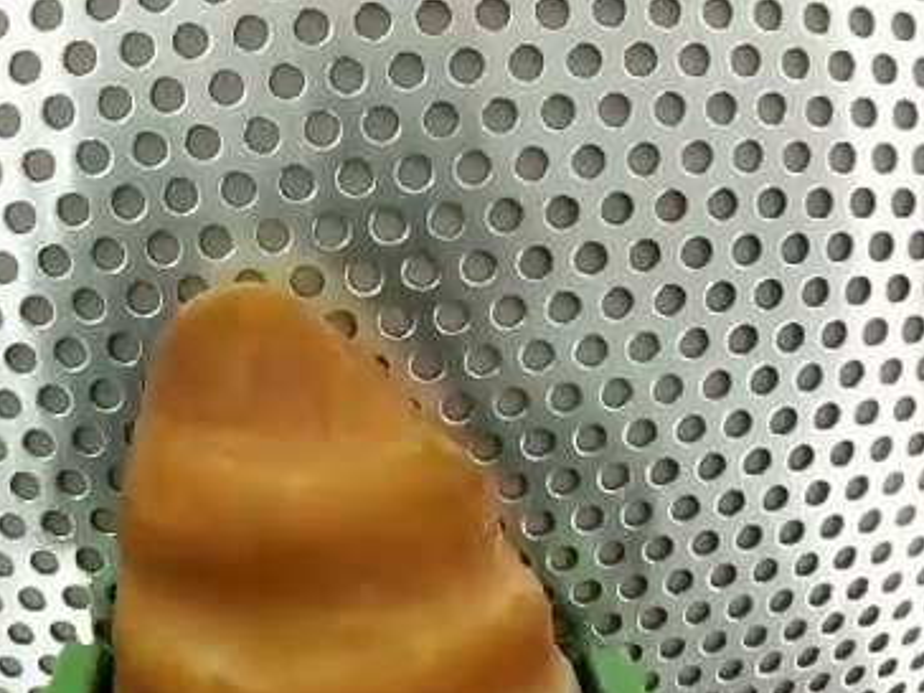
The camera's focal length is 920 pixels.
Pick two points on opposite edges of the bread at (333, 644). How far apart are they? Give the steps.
True span: about 5.8 cm
Edge pixels: (115, 644), (552, 644)
Span in pixels = 552 - 115 = 437 px
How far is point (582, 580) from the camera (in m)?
0.146
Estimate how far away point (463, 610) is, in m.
0.110
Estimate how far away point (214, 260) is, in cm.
12.7
